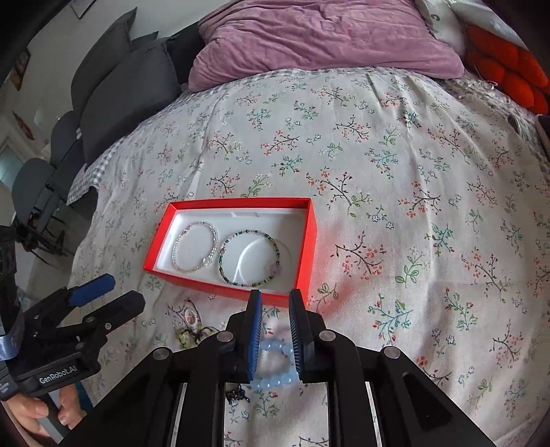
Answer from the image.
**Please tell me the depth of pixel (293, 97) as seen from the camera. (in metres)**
0.315 metres

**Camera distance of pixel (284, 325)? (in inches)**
7.6 inches

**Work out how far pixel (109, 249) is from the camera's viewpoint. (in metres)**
0.339 metres

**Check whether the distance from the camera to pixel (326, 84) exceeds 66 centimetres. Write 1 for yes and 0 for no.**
0

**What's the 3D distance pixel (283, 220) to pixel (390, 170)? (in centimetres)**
15.8 centimetres

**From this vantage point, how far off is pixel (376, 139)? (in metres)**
0.256 metres

